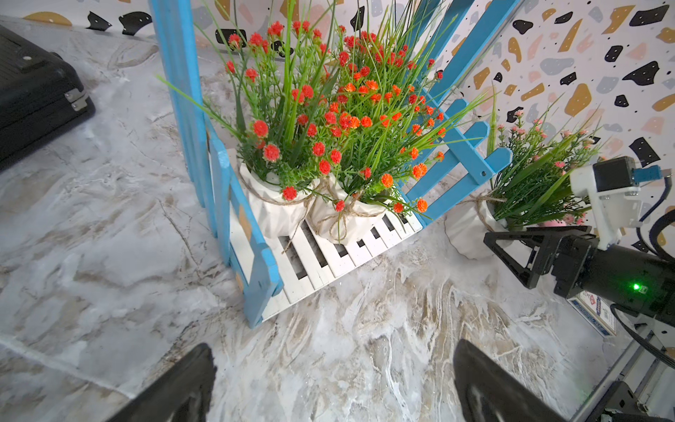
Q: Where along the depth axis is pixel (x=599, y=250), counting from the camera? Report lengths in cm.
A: Roughly 25.9 cm from the viewpoint.
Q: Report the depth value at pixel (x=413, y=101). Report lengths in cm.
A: About 24.5 cm from the camera.
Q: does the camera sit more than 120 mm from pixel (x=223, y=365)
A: yes
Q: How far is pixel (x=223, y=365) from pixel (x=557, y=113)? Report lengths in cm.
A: Looks like 82.1 cm.
